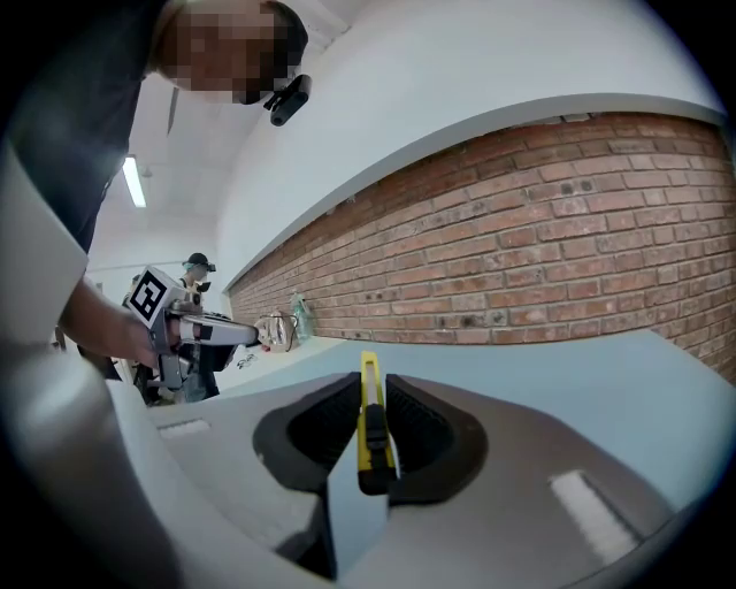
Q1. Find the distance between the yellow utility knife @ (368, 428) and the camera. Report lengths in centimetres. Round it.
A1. The yellow utility knife @ (368, 428) sits about 8 cm away.

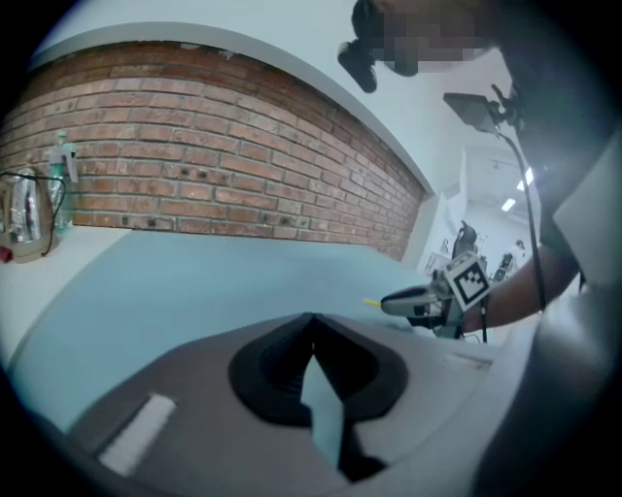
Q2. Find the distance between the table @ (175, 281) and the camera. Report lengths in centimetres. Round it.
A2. The table @ (175, 281) sits about 22 cm away.

